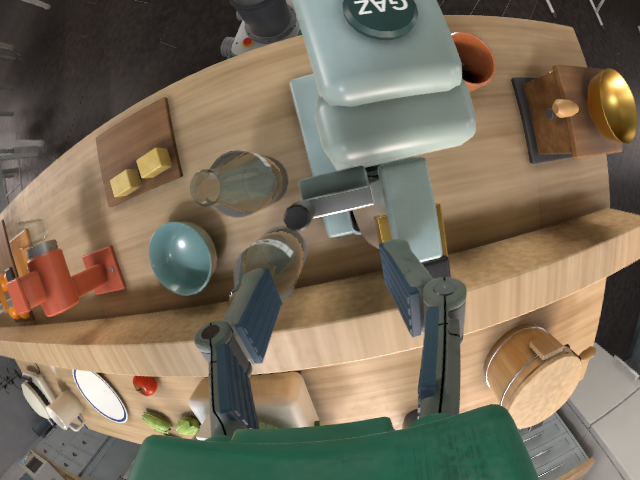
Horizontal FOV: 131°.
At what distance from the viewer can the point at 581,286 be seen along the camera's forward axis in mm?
300

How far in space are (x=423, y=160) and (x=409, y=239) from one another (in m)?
0.044

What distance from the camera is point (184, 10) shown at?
1.129 metres

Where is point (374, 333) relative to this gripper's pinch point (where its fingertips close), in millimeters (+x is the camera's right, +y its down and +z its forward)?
(65, 96, 209)

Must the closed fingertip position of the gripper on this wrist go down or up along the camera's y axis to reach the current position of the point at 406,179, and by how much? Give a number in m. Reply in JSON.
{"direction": "up", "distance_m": 0.054}

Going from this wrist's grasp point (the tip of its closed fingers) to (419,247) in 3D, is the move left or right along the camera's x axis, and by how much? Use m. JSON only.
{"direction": "right", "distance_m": 0.052}

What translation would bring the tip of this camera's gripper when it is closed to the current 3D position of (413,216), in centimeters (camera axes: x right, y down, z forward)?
(4.7, -3.4, 2.2)

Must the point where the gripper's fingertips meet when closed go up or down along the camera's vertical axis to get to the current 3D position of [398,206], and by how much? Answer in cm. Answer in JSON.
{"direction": "up", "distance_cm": 3.9}

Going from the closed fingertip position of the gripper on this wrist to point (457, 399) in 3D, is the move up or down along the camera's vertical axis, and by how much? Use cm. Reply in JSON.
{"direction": "down", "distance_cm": 1.8}

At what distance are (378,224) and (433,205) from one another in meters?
0.034

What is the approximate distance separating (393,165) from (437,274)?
0.068 metres

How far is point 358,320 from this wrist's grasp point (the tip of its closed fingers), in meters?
0.224

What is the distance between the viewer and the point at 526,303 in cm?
31.2

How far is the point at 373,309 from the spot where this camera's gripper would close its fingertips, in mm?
230

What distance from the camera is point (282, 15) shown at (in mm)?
709

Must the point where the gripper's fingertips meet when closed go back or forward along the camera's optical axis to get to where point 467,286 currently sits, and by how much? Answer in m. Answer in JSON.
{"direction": "forward", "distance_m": 0.195}

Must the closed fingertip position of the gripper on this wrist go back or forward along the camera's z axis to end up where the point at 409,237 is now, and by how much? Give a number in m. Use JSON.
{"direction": "forward", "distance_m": 0.025}

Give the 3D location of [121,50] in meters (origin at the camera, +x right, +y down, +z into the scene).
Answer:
(-1.283, -1.225, 1.195)

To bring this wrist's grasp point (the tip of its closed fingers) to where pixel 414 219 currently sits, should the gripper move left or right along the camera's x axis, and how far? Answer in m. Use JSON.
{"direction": "right", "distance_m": 0.048}

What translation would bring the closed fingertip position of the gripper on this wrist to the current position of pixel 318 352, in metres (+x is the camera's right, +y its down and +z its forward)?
(-0.006, 0.126, 0.221)
